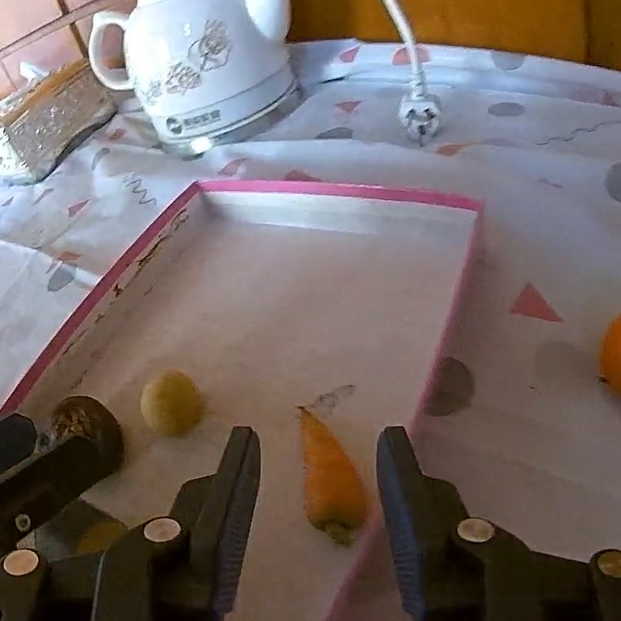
- Is the white electric kettle positioned on the right or on the left of the carrot, as seen in the image?
= left
- To get to the white electric kettle, what vertical direction in the photo does the carrot need to move in?
= up
- I'm curious, is the carrot wider than 5 cm? (yes/no)
= no
